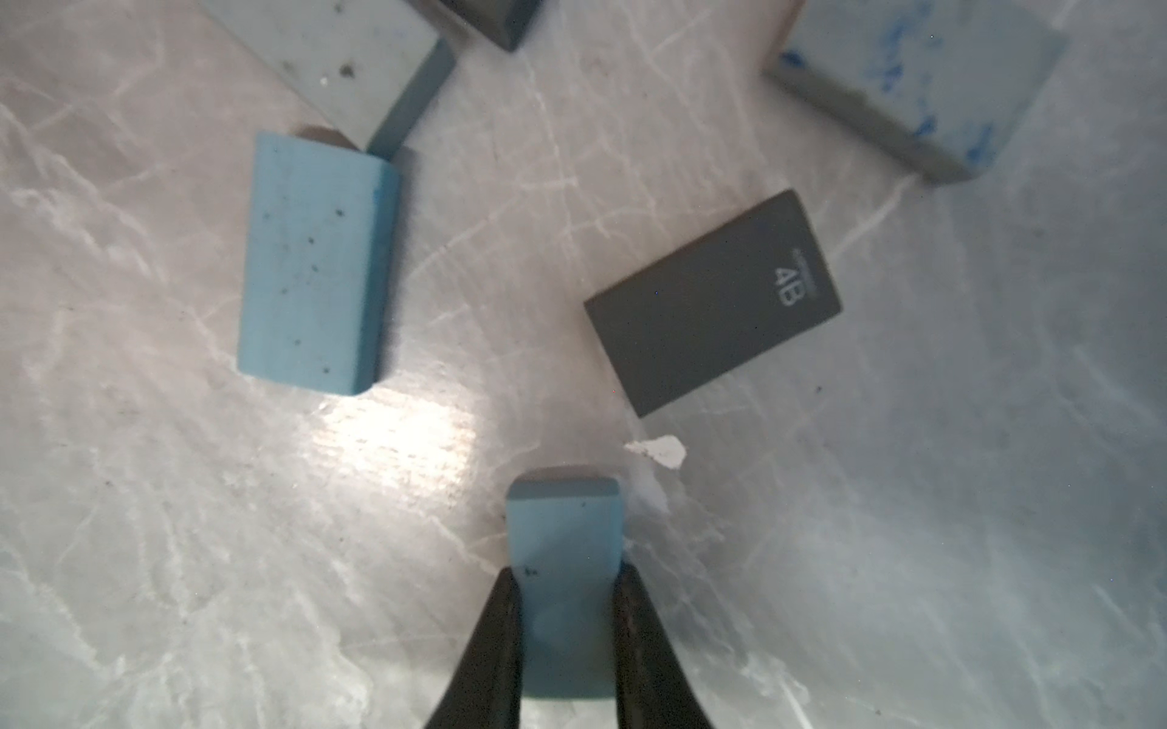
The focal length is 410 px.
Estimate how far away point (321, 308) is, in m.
0.081
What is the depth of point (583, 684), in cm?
9.0
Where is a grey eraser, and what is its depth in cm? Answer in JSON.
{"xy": [930, 71], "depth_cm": 7.2}
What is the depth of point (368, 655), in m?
0.103
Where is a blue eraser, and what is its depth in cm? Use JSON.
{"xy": [322, 191], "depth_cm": 7.7}
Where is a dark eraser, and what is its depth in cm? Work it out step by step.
Position in the image: (743, 290)
Endpoints: (609, 358), (819, 248)
Span in pixels = sqrt((819 - 609)^2 + (358 - 248)^2) = 237 px
Physical span ≈ 4.4 cm
Depth = focal length * physical span / span in pixels = 410 * 4.4 / 237 = 7.6 cm
